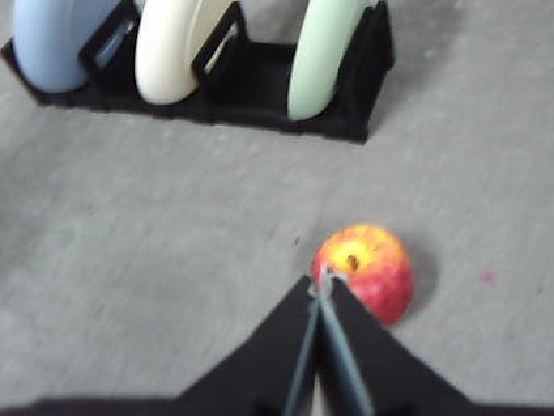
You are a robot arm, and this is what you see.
The apple is on the left or the right of the end effector? Format: JSON
=> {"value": "right"}
Relative to the gripper, is the yellow plate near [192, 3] on the left? Format: JSON
=> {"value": true}
Distance the end effector must still advance to draw even with the yellow plate (meters)? Format: JSON
=> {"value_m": 0.404}
